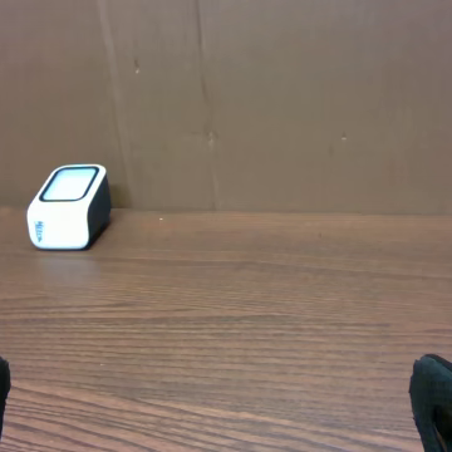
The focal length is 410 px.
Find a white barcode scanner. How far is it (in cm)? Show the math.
Pixel: (68, 209)
Endpoints: (29, 207), (109, 207)
Apparent size = 109 - 29 = 80 px
Actual size ≈ 11.1 cm
Distance = focal length × actual size / apparent size = 410 × 11.1 / 80 = 56.9 cm
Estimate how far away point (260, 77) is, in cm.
55.7
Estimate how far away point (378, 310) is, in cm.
40.1
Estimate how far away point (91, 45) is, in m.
0.598
